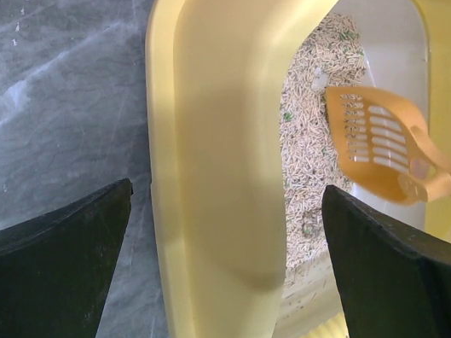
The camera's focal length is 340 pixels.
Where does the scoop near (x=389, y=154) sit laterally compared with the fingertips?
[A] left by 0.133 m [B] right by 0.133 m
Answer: B
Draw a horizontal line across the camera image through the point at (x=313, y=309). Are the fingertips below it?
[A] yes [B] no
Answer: B
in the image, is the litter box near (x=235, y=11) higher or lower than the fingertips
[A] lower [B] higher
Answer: B
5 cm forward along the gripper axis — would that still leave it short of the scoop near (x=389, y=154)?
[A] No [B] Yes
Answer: B
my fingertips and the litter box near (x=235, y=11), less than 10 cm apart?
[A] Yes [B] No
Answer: A
